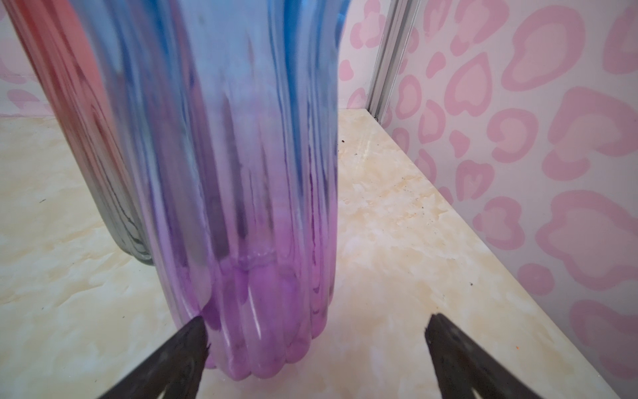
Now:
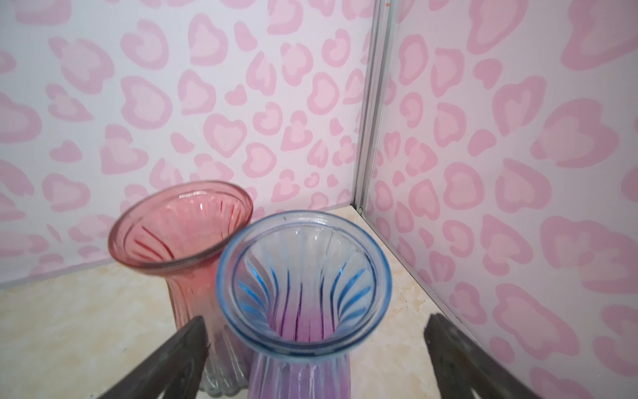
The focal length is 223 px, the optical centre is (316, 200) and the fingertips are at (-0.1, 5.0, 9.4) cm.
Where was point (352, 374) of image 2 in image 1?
[341, 270]
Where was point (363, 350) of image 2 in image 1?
[359, 246]
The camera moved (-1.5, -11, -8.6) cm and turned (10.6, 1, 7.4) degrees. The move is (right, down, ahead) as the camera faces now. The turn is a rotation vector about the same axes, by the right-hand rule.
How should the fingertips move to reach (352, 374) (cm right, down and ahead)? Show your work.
In image 1: (341, 270)
Lens distortion: small, but non-square pixels can throw off triangulation
Depth ≈ 27.9 cm
Right of the camera ≈ 4.5 cm
Down from the camera ≈ 20.4 cm
Offset = (right, down, depth) − fingertips = (4.5, 20.4, 27.9) − (-0.1, 5.0, 9.4) = (4.6, 15.4, 18.5) cm
Between the fingers? no
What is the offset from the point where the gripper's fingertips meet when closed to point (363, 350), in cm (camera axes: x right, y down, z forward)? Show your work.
In image 1: (359, 246)
Lens distortion: small, but non-square pixels can throw off triangulation
Depth ≈ 30.2 cm
Right of the camera ≈ 6.3 cm
Down from the camera ≈ 19.0 cm
Offset = (right, down, depth) − fingertips = (6.3, 19.0, 30.2) − (-0.1, 5.0, 9.4) = (6.4, 14.0, 20.8) cm
Between the fingers? no
